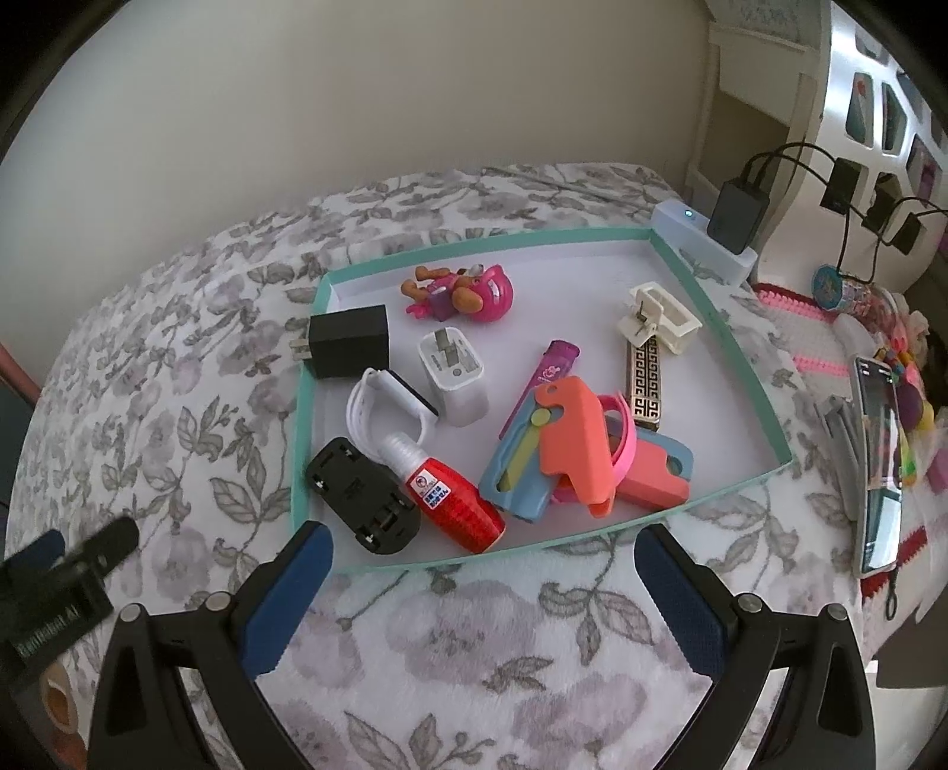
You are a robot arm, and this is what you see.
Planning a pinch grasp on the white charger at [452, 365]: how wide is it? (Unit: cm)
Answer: About 2.9 cm across.
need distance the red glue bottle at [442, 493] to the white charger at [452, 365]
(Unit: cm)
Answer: Roughly 6.7 cm in a straight line.
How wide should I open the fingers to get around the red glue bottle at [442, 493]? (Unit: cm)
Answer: 2.5 cm wide.
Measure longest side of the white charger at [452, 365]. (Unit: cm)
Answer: It's about 5.7 cm long.
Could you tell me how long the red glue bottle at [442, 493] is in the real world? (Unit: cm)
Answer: I'd put the red glue bottle at [442, 493] at 7.5 cm.
